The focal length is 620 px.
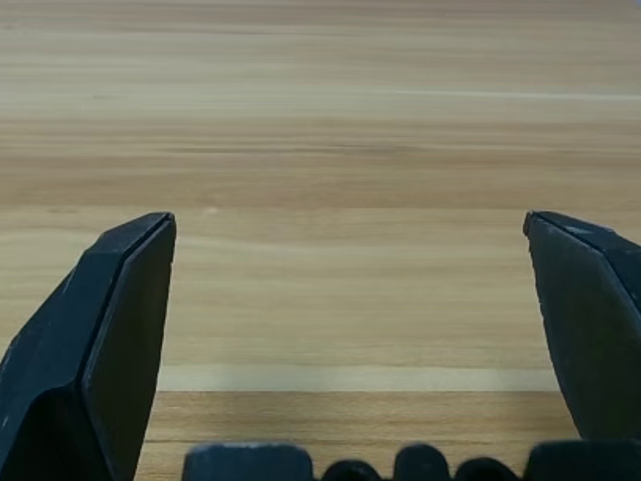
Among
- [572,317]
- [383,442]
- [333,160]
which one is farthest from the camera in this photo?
[333,160]

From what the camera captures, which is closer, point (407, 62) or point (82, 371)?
point (82, 371)

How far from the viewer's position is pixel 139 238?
10.5cm

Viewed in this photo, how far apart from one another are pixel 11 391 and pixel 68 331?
0.036 ft

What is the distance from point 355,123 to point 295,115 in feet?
0.088

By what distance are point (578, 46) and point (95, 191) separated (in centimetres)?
27.1

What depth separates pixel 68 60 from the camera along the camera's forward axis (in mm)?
302

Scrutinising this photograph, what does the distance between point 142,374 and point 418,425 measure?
86 millimetres

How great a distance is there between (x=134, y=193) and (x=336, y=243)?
0.255 ft

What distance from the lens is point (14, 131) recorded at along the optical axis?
0.253m

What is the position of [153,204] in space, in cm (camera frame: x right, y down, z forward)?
(-6.1, -1.3, 22.3)

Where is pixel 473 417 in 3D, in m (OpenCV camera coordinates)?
(0.040, 0.046, 0.166)

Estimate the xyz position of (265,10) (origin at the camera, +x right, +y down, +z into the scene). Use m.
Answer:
(-0.033, -0.137, 0.361)

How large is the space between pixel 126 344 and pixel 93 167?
0.530 feet

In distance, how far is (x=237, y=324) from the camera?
18.5cm

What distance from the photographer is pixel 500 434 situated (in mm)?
163

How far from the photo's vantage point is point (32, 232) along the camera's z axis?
20.8 centimetres

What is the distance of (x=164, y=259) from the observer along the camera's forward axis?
114mm

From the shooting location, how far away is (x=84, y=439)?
81 millimetres

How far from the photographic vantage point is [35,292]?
0.188 m

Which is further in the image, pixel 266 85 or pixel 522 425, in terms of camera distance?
pixel 266 85

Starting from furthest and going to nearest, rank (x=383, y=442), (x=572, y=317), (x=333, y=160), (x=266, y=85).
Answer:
1. (x=266, y=85)
2. (x=333, y=160)
3. (x=383, y=442)
4. (x=572, y=317)

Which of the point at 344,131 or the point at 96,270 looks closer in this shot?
the point at 96,270
